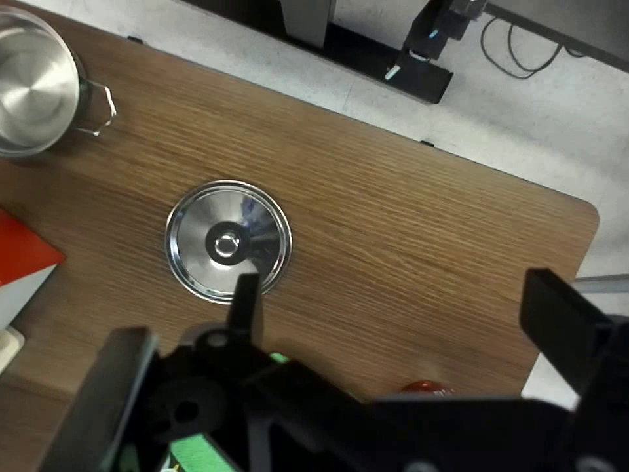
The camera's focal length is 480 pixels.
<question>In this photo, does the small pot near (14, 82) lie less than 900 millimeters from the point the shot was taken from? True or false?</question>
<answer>True</answer>
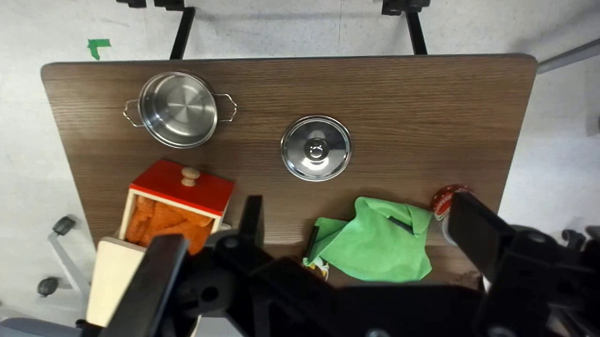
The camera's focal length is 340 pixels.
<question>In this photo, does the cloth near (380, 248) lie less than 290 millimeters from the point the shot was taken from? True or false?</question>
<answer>False</answer>
